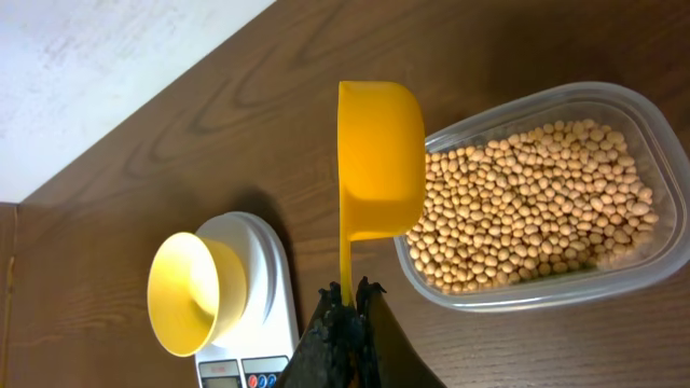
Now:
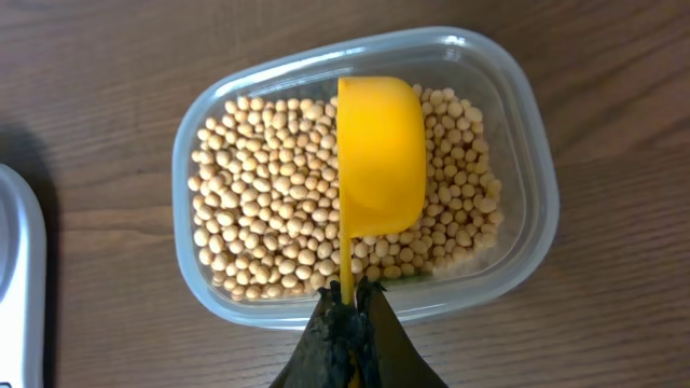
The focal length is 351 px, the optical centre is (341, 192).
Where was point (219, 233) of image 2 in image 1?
[426, 249]
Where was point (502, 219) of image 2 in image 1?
[657, 218]
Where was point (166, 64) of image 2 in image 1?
hidden
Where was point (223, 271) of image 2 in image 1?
[433, 274]
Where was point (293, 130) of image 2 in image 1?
[464, 171]
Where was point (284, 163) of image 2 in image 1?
[462, 196]
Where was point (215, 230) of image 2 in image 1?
[422, 247]
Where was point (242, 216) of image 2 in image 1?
[439, 236]
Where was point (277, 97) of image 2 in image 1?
[449, 149]
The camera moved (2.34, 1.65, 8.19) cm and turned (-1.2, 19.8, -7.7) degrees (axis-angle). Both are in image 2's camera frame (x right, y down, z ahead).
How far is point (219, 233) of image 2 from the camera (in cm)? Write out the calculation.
Same point in image 1: (426, 249)
Lens distortion: small
Without the rotation = (426, 249) rotated by (1.2, -19.8, 7.7) degrees = (296, 243)
Shift in x = 296 - 219 = 77 px
Pixels from centre = 296 - 341 = -45 px
Depth = (focal length * move right - pixels from centre * move ahead) / shift = (351 * 2.34 - (-45) * 8.19) / 77 = (821.34 - (-368.55)) / 77 = 1189.89 / 77 = 15.5 cm
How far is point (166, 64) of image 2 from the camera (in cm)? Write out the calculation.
Same point in image 1: hidden, so can't triangulate
Estimated depth ~ 26.4 cm
